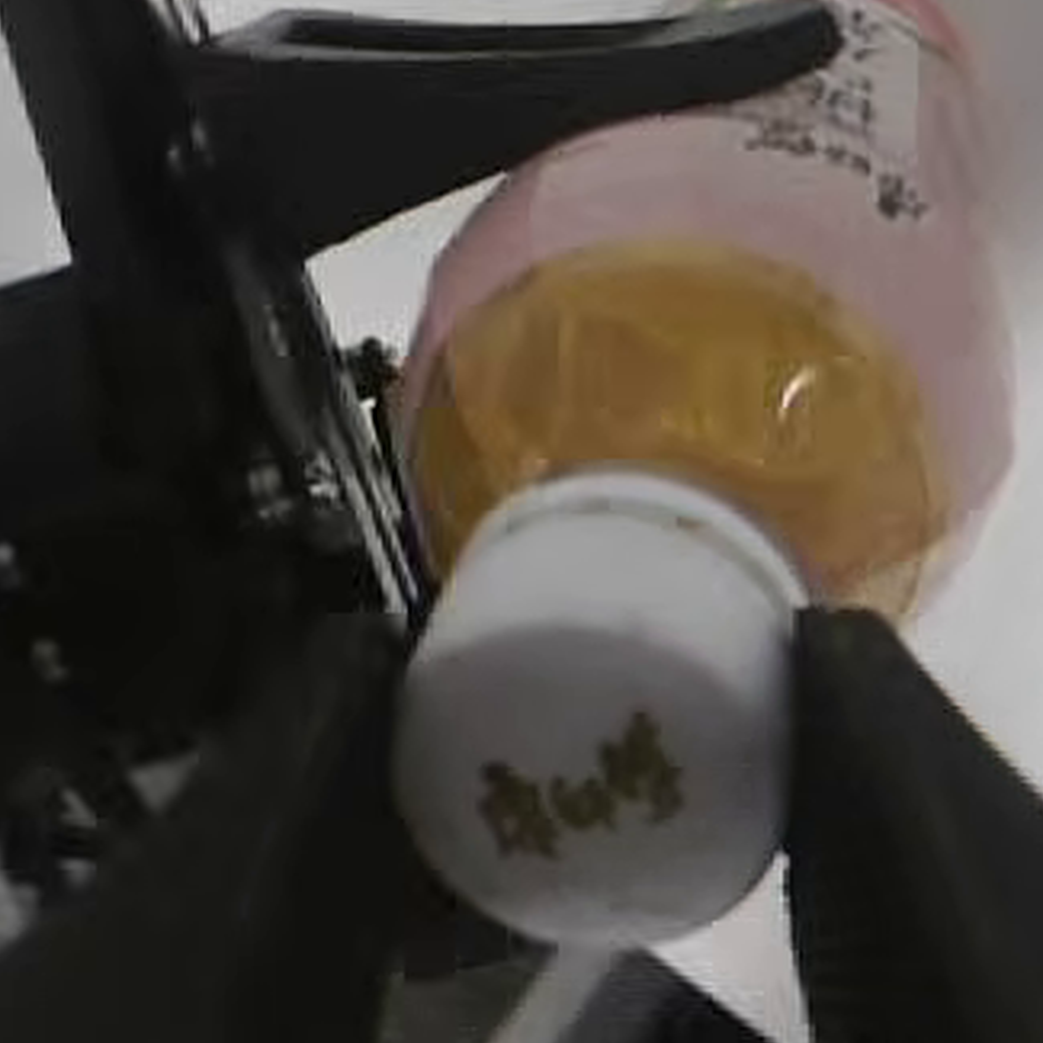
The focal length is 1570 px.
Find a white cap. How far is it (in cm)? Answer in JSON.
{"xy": [595, 762], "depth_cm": 11.5}
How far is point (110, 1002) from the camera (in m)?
0.071
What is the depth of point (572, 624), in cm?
11.4
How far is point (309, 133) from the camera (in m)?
0.199
